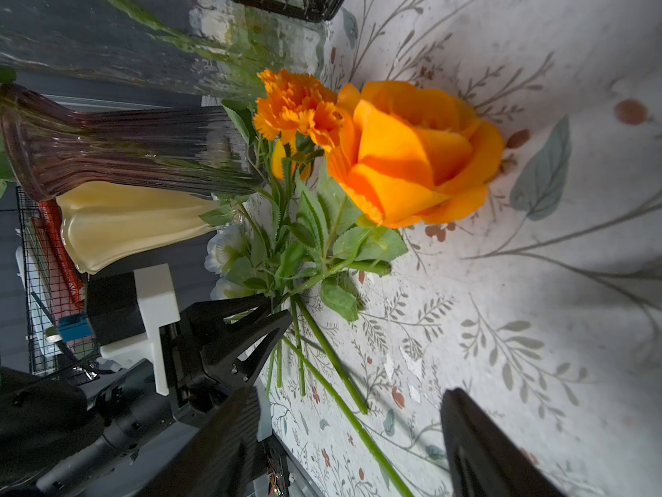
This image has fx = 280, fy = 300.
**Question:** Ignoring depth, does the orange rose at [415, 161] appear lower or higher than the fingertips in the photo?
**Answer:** In the photo, the orange rose at [415, 161] appears higher than the fingertips.

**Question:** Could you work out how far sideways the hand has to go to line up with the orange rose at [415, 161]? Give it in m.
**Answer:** Something like 0.020 meters to the right.

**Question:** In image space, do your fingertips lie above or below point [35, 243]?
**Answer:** In the photo, the fingertips are below point [35, 243].

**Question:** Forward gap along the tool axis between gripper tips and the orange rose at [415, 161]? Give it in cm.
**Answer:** It's 3.4 centimeters.

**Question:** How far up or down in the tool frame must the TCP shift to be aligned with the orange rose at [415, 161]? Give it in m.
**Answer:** You'd move 0.069 meters up.

